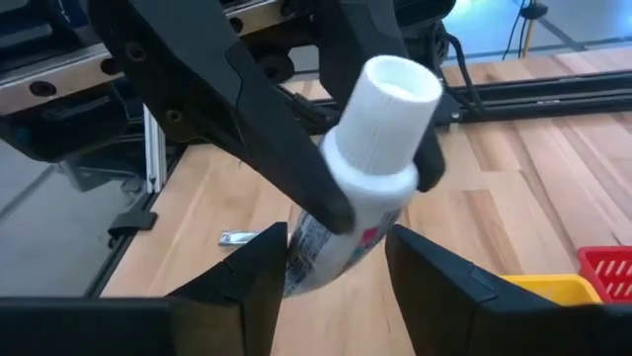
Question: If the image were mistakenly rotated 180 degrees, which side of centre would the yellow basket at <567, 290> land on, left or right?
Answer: left

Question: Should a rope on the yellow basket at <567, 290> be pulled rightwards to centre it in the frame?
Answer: no

